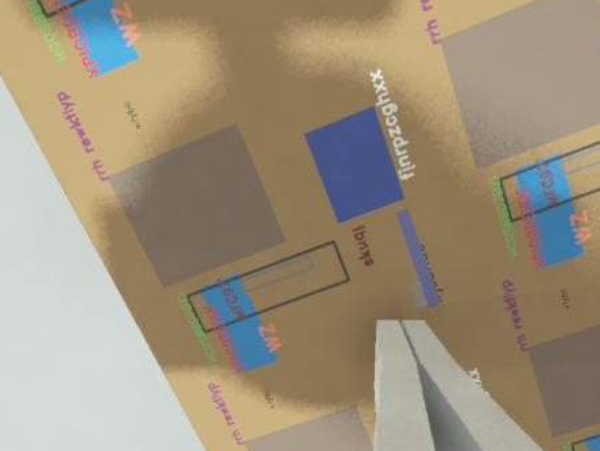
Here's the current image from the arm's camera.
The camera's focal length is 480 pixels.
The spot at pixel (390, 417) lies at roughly 3.2 inches from the camera.
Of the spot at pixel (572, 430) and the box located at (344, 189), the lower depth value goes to the box located at (344, 189).
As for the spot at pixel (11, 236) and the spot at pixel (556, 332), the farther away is the spot at pixel (11, 236).
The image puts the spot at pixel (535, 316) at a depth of 4.9 inches.
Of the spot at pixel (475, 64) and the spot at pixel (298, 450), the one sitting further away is the spot at pixel (298, 450).
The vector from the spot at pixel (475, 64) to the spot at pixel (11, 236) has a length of 6.1 inches.
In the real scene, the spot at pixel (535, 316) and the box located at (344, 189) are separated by 2.4 inches, point to point.
